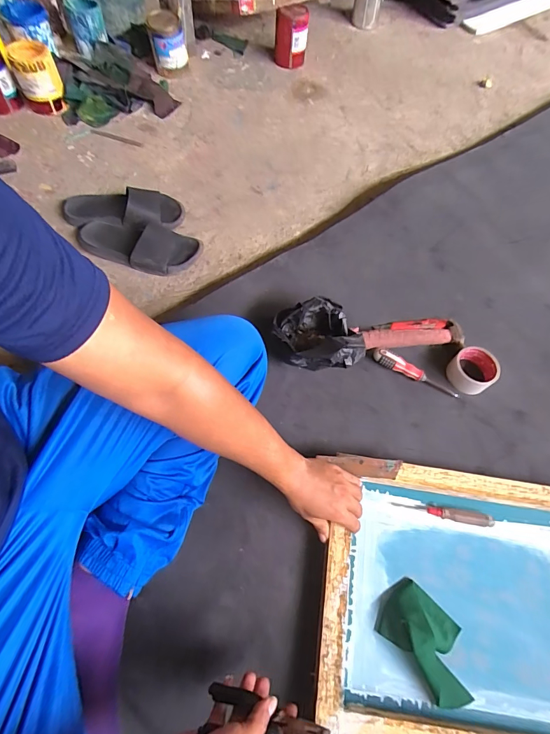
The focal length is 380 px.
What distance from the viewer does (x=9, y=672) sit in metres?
0.376

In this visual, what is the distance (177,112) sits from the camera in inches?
41.84

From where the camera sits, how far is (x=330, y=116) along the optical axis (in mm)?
1132

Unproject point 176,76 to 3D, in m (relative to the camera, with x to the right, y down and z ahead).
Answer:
(-0.283, -0.832, 1.084)

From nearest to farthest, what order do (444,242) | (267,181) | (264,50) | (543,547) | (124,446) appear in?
1. (124,446)
2. (543,547)
3. (444,242)
4. (267,181)
5. (264,50)

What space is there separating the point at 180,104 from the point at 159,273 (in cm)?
58.2

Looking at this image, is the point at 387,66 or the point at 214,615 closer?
the point at 214,615

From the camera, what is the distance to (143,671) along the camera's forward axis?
51.0 cm

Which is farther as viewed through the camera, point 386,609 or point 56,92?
point 56,92

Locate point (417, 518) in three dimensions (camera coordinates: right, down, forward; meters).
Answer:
(0.244, 0.258, 0.635)

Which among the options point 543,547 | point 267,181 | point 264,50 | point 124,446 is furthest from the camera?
point 264,50

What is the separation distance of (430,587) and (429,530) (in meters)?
0.084

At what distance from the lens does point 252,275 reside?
829 mm

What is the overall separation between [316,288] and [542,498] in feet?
1.869

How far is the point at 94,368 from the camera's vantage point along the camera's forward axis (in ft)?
1.080

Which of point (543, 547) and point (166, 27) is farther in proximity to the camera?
point (166, 27)

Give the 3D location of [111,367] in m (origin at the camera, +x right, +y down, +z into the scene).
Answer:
(-0.146, 0.000, 0.336)

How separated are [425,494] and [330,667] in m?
0.301

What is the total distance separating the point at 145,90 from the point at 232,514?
1119 millimetres

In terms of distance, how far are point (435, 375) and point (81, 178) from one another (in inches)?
37.14

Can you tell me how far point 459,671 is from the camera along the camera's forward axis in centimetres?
53.6

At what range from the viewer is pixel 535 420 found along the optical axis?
2.377 ft

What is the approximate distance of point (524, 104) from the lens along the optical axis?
48.50 inches
